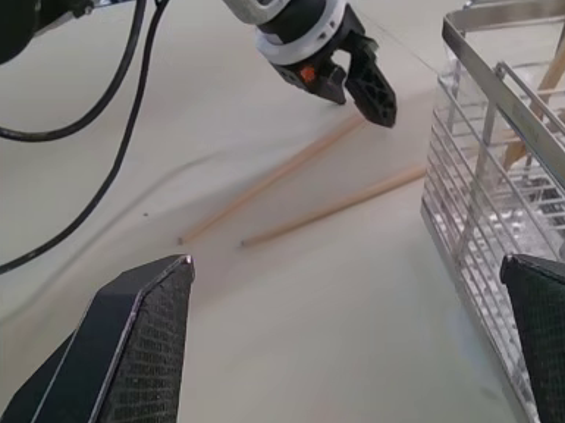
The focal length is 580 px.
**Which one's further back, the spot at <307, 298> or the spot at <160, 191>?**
The spot at <160, 191>

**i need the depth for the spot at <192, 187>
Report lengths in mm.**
428 mm

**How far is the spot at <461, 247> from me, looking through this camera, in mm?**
336 mm

